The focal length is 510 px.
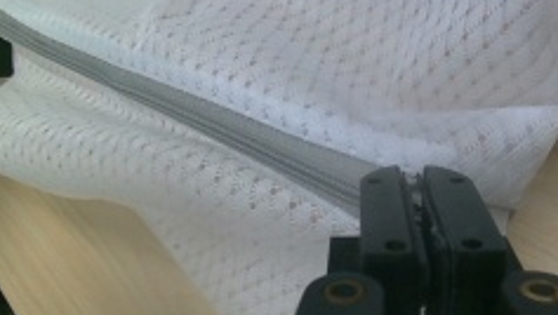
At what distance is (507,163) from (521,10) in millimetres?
51

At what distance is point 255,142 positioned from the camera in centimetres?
16.7

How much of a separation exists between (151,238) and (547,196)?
18.3cm

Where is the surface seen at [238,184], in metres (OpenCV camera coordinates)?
(-0.012, 0.009, 0.173)

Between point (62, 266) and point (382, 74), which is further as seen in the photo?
point (62, 266)

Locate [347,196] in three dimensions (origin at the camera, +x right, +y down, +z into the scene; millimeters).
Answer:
(20, 11, 144)

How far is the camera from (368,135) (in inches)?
5.48

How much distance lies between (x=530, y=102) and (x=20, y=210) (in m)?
0.313

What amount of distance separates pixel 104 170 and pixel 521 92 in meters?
0.149

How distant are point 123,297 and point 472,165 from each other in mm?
192

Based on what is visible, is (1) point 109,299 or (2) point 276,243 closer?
(2) point 276,243

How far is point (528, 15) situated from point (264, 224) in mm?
106

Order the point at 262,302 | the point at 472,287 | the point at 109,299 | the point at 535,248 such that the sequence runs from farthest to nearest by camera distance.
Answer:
1. the point at 109,299
2. the point at 262,302
3. the point at 535,248
4. the point at 472,287

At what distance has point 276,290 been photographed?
0.176m

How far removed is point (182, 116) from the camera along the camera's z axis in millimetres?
186

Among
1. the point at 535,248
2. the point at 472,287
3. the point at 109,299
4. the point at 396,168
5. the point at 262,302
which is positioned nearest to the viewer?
the point at 472,287

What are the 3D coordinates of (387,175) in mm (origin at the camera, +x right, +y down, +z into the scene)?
(22, 4, 102)

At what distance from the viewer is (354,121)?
0.147 metres

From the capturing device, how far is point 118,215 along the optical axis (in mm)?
280

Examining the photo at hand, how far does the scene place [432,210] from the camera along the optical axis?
0.281 feet

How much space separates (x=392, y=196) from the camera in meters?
0.091

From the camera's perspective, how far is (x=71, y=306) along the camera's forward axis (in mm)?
282

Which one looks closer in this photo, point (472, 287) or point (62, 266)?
point (472, 287)
